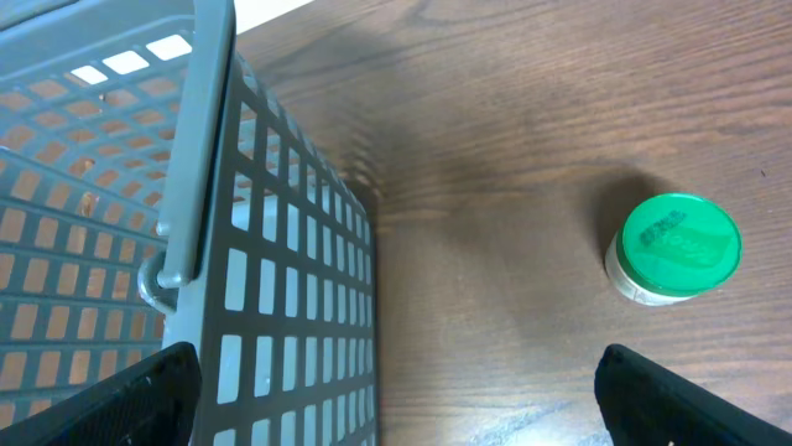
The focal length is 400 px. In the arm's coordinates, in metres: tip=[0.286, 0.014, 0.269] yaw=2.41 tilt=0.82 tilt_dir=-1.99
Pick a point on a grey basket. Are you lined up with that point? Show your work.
Grey basket: pixel (168, 181)
Going straight down, the gripper lands at: (498, 359)
Error right in the image ≈ -0.079 m
Error up in the image ≈ 0.057 m
Image right, in the arm's axes = (cos(yaw), sin(yaw)) = (cos(2.41), sin(2.41)) = (-0.744, 0.668)
Image up, in the arm's axes = (-sin(yaw), cos(yaw)) = (-0.668, -0.744)
Move = error right × image right + error up × image up = -0.079 × (-0.744, 0.668) + 0.057 × (-0.668, -0.744) = (0.021, -0.095) m
Target = tip + move = (0.286, 0.014) + (0.021, -0.095) = (0.307, -0.081) m
Distance to move = √(0.021² + (-0.095)²) = 0.097 m
Lined up (within 0.02 m)? 0.097 ≥ 0.02, so no
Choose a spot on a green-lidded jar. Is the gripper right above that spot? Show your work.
Green-lidded jar: pixel (675, 252)
Going straight down, the gripper lands at: (498, 359)
Error right in the image ≈ 0.120 m
Error up in the image ≈ 0.065 m
Image right, in the arm's axes = (cos(yaw), sin(yaw)) = (cos(2.41), sin(2.41)) = (-0.744, 0.668)
Image up, in the arm's axes = (-sin(yaw), cos(yaw)) = (-0.668, -0.744)
Move = error right × image right + error up × image up = 0.120 × (-0.744, 0.668) + 0.065 × (-0.668, -0.744) = (-0.133, 0.032) m
Target = tip + move = (0.286, 0.014) + (-0.133, 0.032) = (0.153, 0.046) m
Distance to move = √((-0.133)² + 0.032²) = 0.137 m
Lined up (within 0.02 m)? 0.137 ≥ 0.02, so no
